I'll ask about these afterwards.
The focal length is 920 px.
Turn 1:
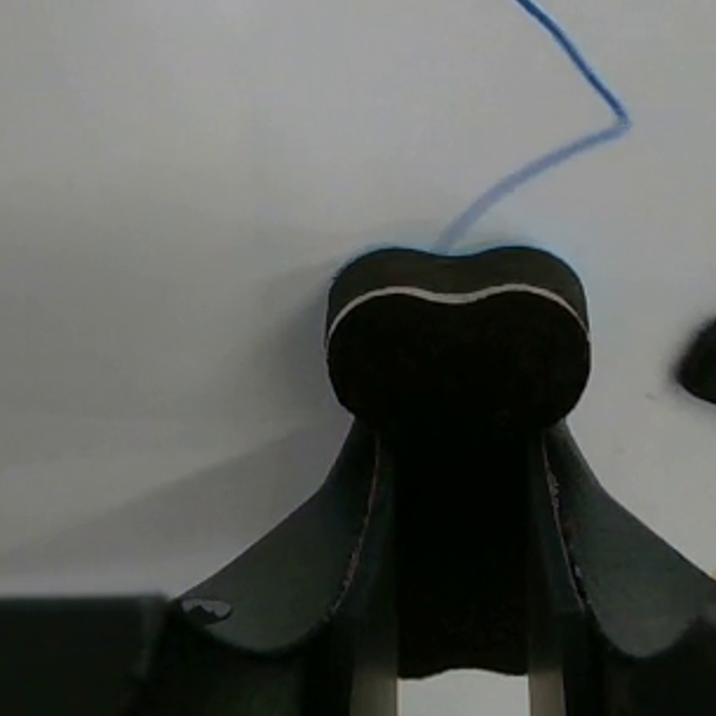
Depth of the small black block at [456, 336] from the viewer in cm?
12.7

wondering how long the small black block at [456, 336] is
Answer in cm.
3.7

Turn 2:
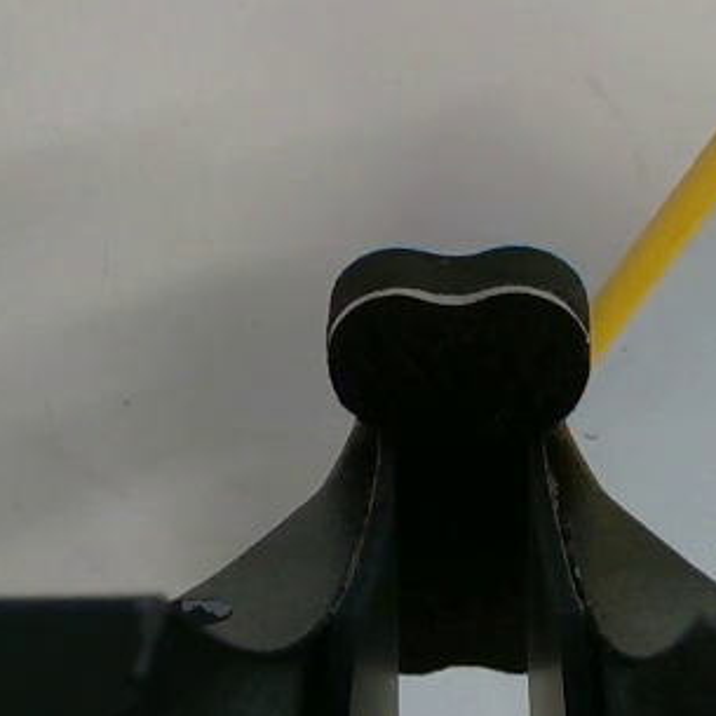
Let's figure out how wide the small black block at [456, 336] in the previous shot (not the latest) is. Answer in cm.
2.5

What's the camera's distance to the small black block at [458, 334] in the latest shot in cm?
12.9

